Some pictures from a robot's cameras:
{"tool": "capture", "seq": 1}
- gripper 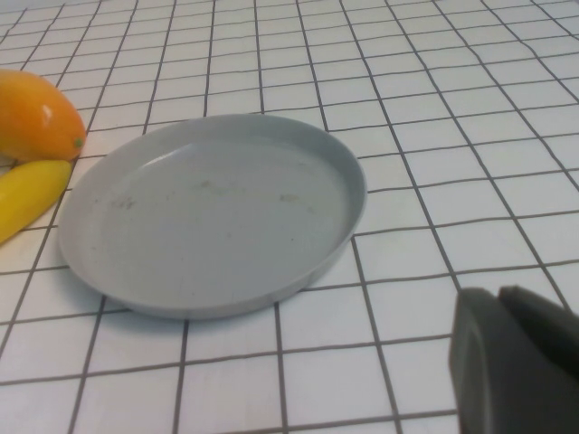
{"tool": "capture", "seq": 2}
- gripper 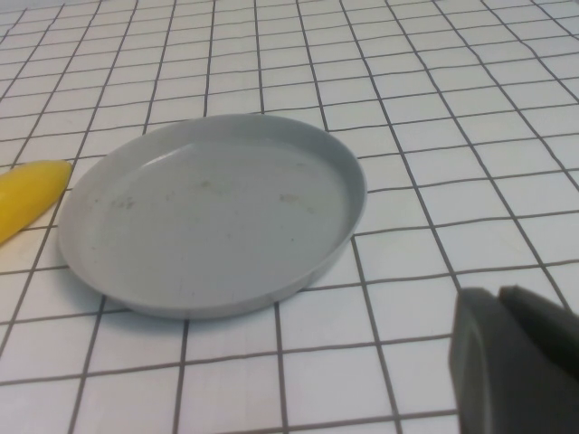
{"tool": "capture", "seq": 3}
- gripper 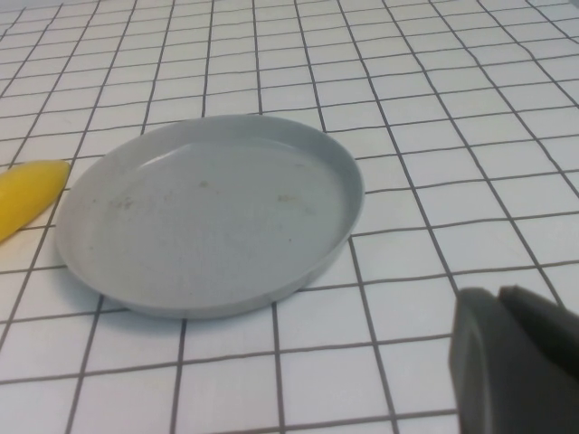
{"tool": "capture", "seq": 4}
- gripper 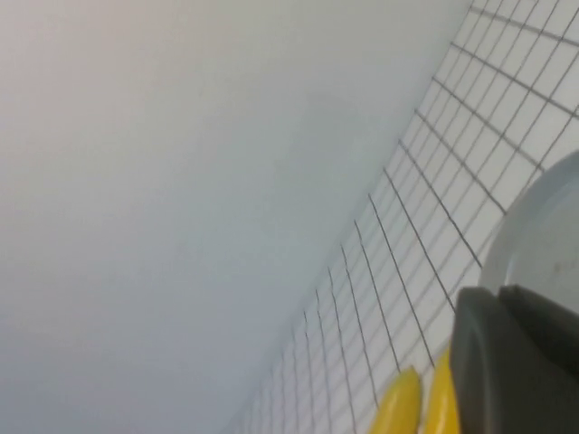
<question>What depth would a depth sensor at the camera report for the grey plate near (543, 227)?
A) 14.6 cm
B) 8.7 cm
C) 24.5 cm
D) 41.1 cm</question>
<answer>D</answer>
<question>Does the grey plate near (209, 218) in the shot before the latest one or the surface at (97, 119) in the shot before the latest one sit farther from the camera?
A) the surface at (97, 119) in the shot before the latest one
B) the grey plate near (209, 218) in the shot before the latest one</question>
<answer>A</answer>
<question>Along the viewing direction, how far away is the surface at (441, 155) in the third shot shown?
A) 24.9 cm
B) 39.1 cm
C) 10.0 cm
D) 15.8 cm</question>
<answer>B</answer>
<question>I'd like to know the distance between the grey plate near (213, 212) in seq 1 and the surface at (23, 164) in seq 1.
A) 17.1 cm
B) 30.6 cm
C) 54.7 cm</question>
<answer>A</answer>
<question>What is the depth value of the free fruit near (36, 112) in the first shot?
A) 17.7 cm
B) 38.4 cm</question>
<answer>B</answer>
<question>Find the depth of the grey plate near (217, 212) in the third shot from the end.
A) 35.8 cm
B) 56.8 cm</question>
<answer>A</answer>
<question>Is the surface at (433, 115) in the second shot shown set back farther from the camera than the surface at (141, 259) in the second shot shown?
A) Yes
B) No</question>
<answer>A</answer>
